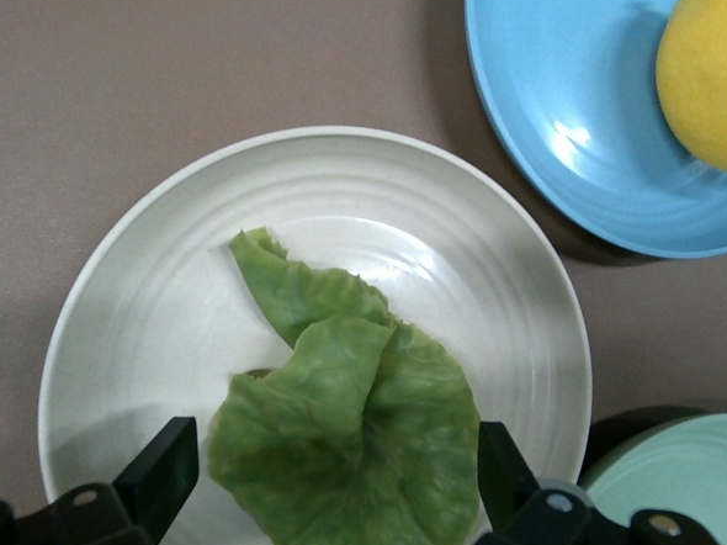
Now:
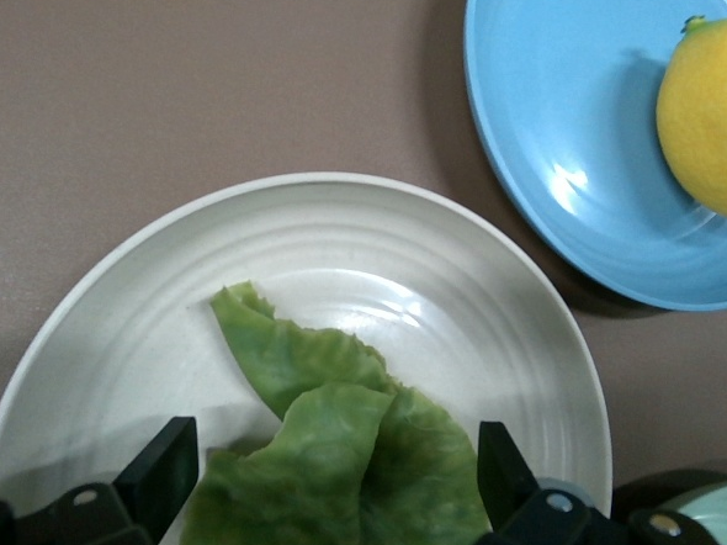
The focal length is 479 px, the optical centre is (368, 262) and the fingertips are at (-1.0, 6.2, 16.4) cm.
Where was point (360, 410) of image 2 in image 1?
[362, 340]
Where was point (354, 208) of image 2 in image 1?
[359, 160]
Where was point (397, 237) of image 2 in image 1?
[399, 187]
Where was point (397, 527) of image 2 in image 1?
[396, 445]
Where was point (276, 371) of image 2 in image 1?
[289, 307]
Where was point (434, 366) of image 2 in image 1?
[433, 307]
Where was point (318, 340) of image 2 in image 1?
[325, 279]
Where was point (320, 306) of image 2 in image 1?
[329, 250]
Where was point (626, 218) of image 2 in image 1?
[622, 171]
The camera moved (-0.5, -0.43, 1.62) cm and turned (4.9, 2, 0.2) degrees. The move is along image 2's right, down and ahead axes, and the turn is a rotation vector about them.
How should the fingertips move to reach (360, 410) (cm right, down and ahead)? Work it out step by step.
In image 1: (362, 340)
Lens distortion: small
Corrected for the turn = (362, 340) rotated by (-4.9, -2, -0.2) degrees = (345, 383)
Shift in y = 383 − 410 = -27 px
Pixels from centre = 383 − 262 = 121 px
Depth = (focal length × move down − pixels from centre × move ahead) / shift = (479 × (-0.43) − 121 × 1.62) / (-27) = (-205.97 − 196.02) / (-27) = -401.99 / (-27) = 14.9 cm
Right of the camera = (x − centre x) × depth / focal length = (360 − 368) × 14.9 / 479 = -0.2 cm
Down from the camera = (y − centre y) × depth / focal length = (410 − 262) × 14.9 / 479 = 4.6 cm
Offset = (right, down, depth) − fingertips = (-0.2, 4.6, 14.9) − (-1.0, 6.2, 16.4) = (0.8, -1.6, -1.5) cm
Between the fingers? maybe
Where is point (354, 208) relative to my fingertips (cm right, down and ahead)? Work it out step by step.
In image 1: (359, 160)
Lens distortion: small
Corrected for the turn = (359, 160) rotated by (-4.9, -2, -0.2) degrees = (342, 202)
Shift in x = 342 − 354 = -12 px
Pixels from centre = 342 − 368 = -26 px
Depth = (focal length × move right − pixels from centre × move ahead) / shift = (479 × (-0.5) − (-26) × 1.62) / (-12) = (-239.5 − (-42.12)) / (-12) = -197.38 / (-12) = 16.4 cm
Right of the camera = (x − centre x) × depth / focal length = (354 − 368) × 16.4 / 479 = -0.5 cm
Down from the camera = (y − centre y) × depth / focal length = (208 − 262) × 16.4 / 479 = -1.8 cm
Offset = (right, down, depth) − fingertips = (-0.5, -1.8, 16.4) − (-1.0, 6.2, 16.4) = (0.5, -8.0, 0.0) cm
Between the fingers? no
